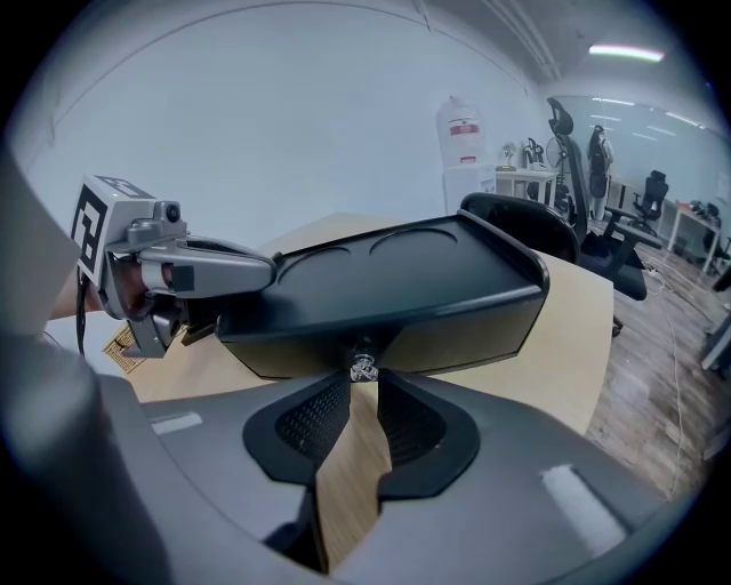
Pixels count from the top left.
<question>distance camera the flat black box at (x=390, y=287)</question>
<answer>It's about 121 millimetres away.</answer>
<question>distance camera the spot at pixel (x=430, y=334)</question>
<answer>It's about 106 millimetres away.</answer>
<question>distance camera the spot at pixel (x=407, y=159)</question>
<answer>It's about 906 millimetres away.</answer>
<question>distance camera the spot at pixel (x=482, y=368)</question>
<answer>It's about 112 millimetres away.</answer>
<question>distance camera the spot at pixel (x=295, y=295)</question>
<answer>It's about 138 millimetres away.</answer>
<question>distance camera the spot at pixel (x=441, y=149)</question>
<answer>It's about 973 millimetres away.</answer>
